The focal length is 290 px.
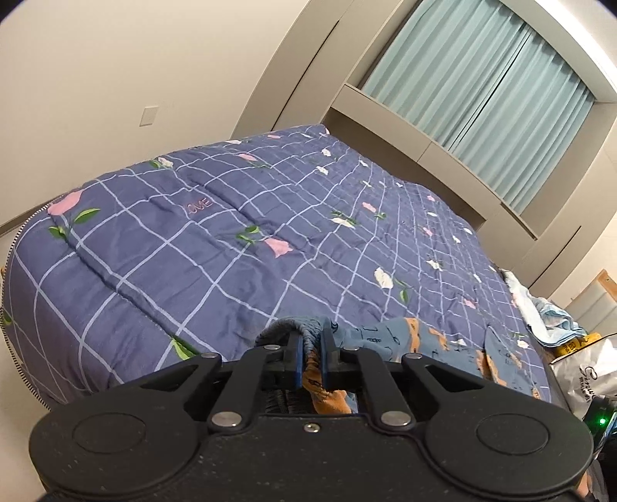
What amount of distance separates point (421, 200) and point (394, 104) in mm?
1321

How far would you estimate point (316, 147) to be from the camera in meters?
1.01

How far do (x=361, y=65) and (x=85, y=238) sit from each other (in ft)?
7.08

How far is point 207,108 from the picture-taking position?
1.48 metres

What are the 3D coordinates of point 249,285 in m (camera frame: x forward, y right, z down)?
(0.304, -0.068, 0.021)

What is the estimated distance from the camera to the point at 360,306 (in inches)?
15.52

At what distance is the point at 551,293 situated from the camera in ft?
6.24

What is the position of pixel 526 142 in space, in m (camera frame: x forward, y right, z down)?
(1.827, 1.859, -1.071)

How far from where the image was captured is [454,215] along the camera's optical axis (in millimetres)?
1366

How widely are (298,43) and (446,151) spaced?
128.4 cm

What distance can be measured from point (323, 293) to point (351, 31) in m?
1.97

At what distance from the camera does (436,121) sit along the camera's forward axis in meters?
2.02

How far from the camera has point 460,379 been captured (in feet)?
0.25

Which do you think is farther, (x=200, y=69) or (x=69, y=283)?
(x=200, y=69)

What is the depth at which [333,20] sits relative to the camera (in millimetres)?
1440

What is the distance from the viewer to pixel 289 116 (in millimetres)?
1855

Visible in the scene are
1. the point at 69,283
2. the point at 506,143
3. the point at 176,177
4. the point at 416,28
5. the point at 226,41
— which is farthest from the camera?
the point at 506,143

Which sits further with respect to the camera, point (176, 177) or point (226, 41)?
point (226, 41)

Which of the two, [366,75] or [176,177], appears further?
[366,75]

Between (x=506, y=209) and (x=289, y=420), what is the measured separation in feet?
7.50

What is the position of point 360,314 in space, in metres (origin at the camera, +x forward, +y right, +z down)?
(0.378, 0.064, 0.065)

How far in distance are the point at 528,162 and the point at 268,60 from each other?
229.4 centimetres

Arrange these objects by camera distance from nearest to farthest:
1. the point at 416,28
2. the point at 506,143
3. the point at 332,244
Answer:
the point at 332,244 < the point at 416,28 < the point at 506,143
